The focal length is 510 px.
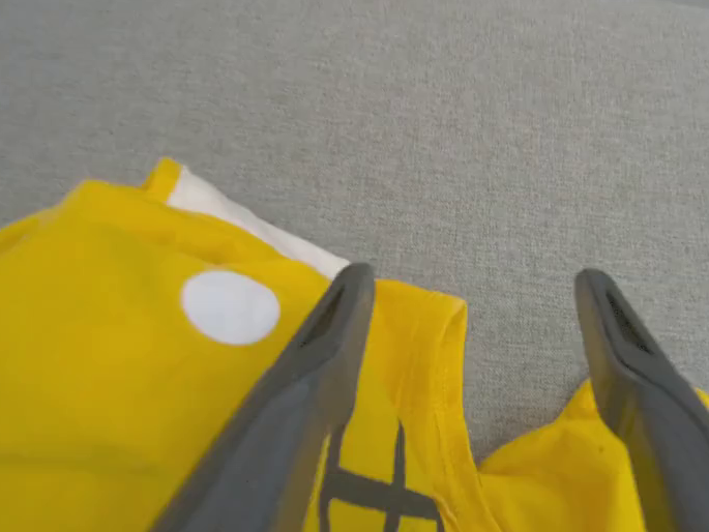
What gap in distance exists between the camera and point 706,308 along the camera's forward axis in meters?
0.177

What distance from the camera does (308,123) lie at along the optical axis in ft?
0.715

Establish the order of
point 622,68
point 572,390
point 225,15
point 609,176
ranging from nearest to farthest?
1. point 572,390
2. point 609,176
3. point 622,68
4. point 225,15

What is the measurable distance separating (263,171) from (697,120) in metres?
0.193

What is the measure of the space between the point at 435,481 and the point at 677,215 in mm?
141

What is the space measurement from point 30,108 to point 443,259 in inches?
7.12

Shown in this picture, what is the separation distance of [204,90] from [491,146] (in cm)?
12.4

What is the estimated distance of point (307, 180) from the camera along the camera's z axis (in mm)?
207

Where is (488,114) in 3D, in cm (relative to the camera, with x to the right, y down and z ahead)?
(5.8, -6.6, 21.3)

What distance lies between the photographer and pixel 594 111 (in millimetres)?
210

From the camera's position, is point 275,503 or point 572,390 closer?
point 275,503

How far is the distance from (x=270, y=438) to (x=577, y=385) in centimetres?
13.2

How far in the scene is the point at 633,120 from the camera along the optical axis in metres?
0.207

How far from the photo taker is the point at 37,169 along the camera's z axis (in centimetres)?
22.0

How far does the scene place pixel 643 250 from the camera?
18.5cm

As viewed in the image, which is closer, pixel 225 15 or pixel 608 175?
pixel 608 175

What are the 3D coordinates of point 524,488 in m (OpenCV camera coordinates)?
(0.053, 0.070, 0.157)

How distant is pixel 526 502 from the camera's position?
155 mm

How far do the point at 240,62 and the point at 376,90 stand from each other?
0.061m

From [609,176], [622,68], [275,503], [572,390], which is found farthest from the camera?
[622,68]

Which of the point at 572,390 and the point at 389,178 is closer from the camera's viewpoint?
the point at 572,390

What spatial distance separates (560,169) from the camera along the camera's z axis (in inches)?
7.89

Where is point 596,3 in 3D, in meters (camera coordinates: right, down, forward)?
(0.125, -0.137, 0.239)
